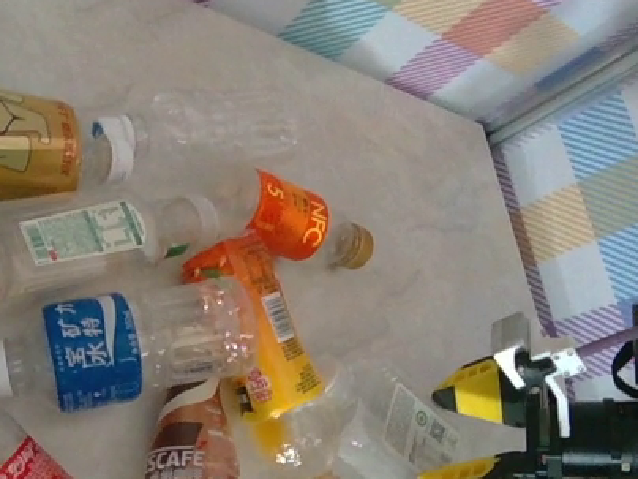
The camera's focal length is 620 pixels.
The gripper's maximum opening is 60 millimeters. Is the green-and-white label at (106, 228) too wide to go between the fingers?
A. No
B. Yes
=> A.
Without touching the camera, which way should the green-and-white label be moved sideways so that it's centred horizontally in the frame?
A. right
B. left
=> A.
